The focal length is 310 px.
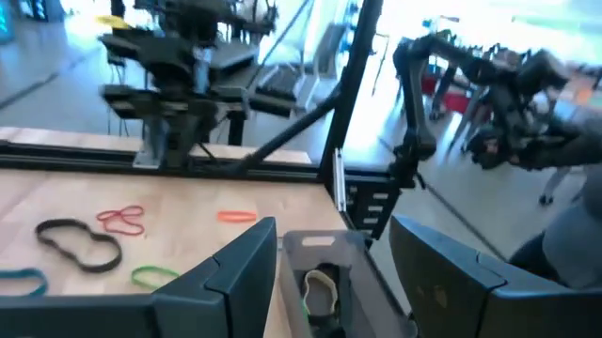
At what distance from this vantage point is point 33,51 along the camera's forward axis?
3807mm

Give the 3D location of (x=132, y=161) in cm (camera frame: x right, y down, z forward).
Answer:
(-37.6, -2.3, 66.5)

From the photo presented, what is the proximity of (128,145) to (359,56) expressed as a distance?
0.569 meters

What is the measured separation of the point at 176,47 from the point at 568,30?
14.861 feet

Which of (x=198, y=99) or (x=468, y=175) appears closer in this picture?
(x=198, y=99)

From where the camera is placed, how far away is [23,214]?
1.613ft

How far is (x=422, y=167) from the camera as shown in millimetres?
3267

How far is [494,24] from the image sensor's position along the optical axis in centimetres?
389.5

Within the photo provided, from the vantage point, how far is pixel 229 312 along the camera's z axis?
0.059 m

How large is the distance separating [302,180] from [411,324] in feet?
1.379

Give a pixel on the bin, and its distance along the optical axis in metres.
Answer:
(324, 259), 0.516 metres

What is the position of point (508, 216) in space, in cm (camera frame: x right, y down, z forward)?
(183.2, 39.6, 270.2)

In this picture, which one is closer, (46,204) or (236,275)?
(236,275)

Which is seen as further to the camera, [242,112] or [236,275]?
[242,112]

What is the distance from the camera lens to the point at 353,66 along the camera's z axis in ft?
2.113

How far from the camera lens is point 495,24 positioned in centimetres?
388.5

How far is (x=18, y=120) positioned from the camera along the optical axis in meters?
2.343

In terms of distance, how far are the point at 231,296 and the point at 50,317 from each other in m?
0.030
